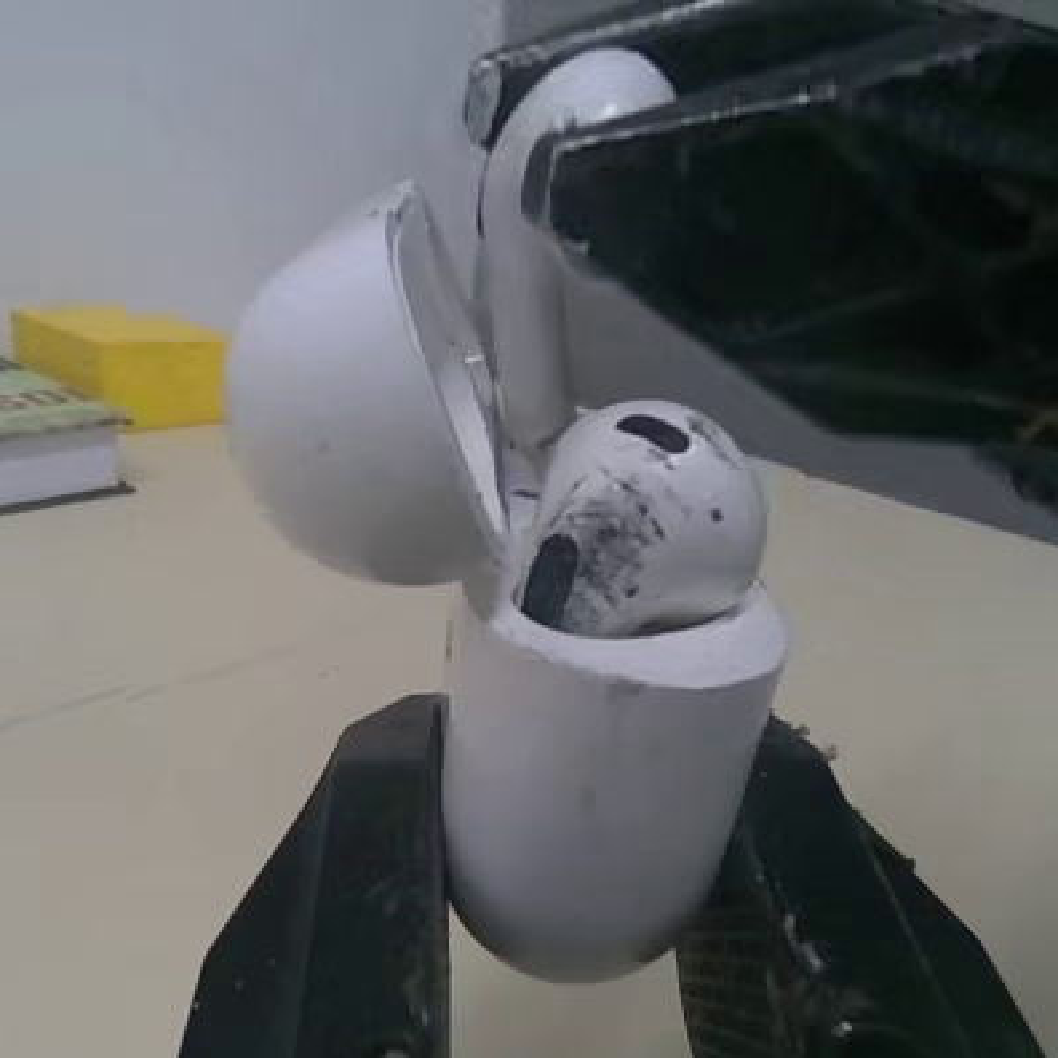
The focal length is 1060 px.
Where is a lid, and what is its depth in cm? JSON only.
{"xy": [348, 399], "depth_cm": 5.8}
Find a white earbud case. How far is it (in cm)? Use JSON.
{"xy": [597, 786], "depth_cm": 6.2}
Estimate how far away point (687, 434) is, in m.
0.07
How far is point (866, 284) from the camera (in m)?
0.06
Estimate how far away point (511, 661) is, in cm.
6.1
